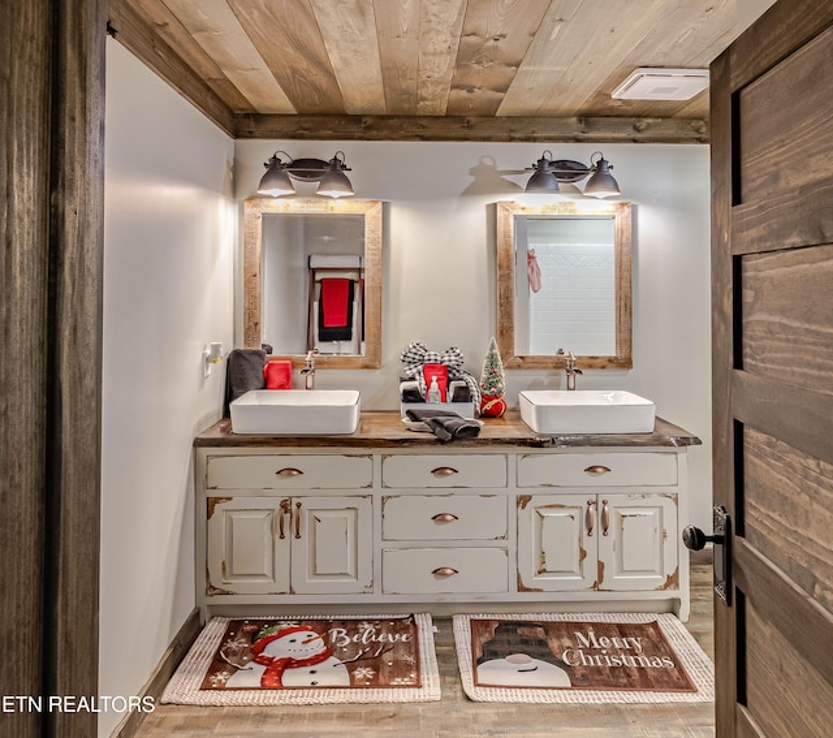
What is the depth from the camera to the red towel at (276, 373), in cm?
327.1
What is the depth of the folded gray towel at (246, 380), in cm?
318.2
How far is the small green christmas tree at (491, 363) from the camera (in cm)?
323.4
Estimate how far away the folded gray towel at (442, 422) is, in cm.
274.6
